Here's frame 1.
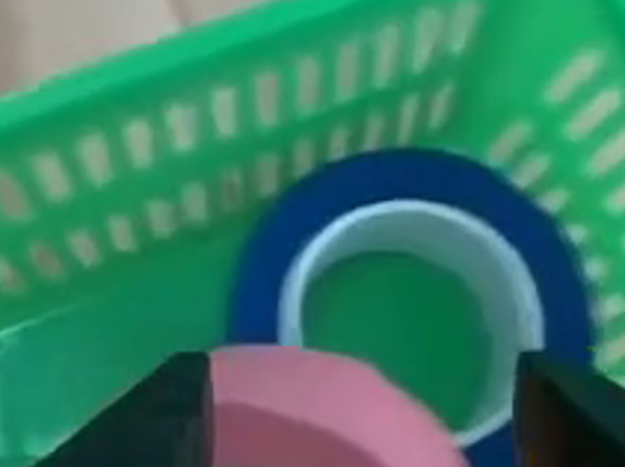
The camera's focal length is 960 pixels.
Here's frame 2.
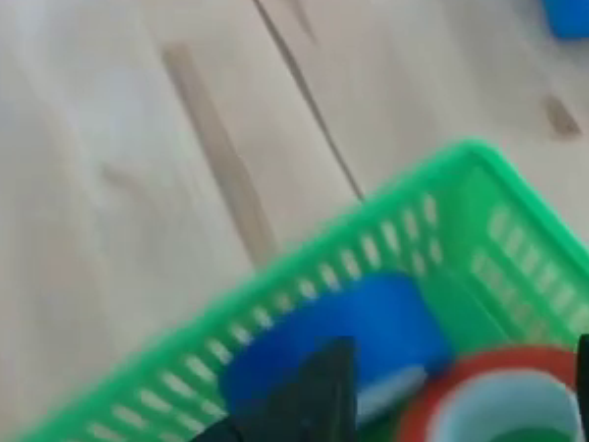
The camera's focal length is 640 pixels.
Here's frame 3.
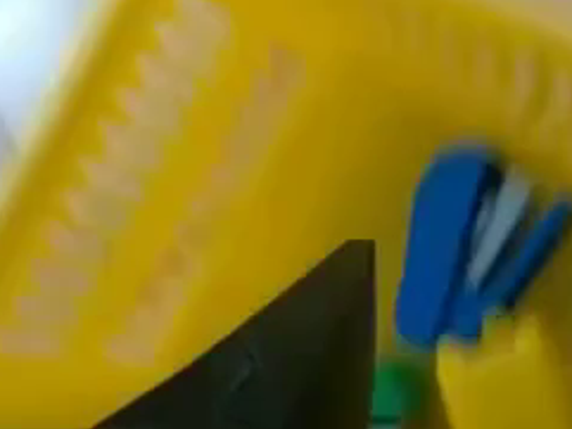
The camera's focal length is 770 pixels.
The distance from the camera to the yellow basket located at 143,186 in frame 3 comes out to 173 millimeters.
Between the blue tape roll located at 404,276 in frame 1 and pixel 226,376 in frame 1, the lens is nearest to pixel 226,376 in frame 1.
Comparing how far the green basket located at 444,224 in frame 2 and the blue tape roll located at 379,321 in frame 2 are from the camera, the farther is the green basket.
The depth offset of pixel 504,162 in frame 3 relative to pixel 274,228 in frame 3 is -31 millimeters.
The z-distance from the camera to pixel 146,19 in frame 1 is 198 millimeters.
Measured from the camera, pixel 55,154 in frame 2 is 262 millimeters away.
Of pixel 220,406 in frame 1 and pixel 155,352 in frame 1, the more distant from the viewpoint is pixel 155,352 in frame 1.
